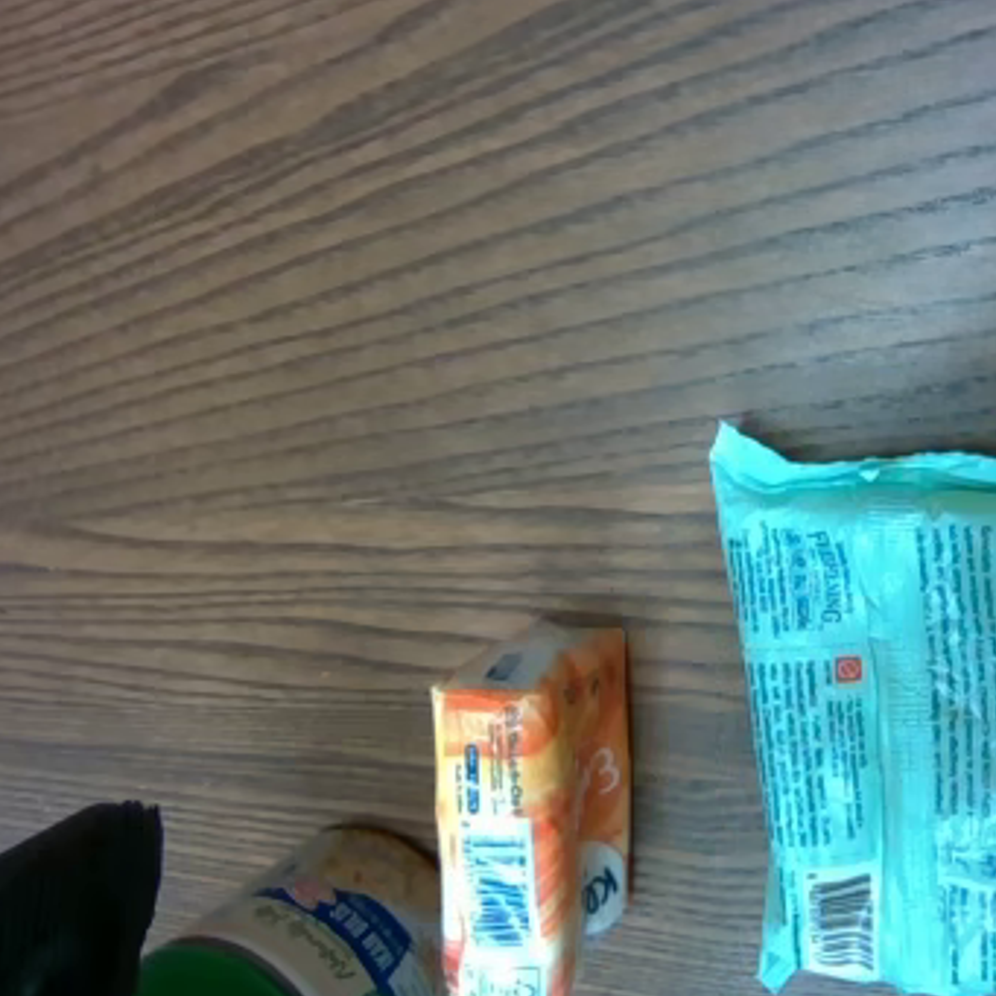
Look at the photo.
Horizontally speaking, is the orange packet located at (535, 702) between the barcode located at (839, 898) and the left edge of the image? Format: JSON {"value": "yes"}
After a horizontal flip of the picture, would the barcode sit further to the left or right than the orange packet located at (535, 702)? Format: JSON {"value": "left"}
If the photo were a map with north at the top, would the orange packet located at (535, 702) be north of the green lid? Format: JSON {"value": "yes"}
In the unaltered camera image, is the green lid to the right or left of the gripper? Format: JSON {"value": "left"}
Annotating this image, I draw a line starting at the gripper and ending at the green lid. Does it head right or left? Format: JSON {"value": "left"}
